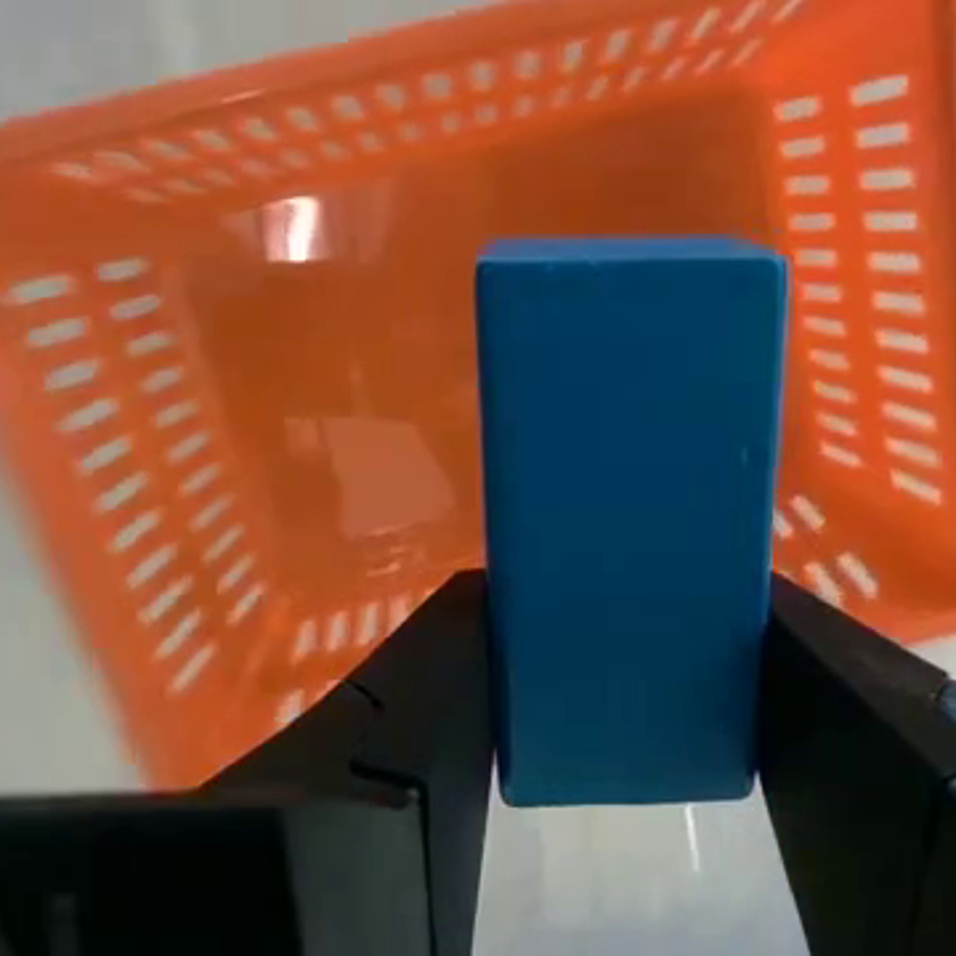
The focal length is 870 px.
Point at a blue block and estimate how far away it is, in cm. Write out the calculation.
Location: (628, 322)
Edge pixels: (487, 521), (768, 521)
Span in the image = 768 − 487 = 281 px
True span ≈ 2.7 cm
Distance = focal length × true span / span in the image = 870 × 2.7 / 281 = 8.4 cm
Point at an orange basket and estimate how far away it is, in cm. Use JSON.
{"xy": [192, 242], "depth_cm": 17.3}
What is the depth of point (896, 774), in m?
0.07
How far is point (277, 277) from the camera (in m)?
0.18
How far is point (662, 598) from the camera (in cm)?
8.6
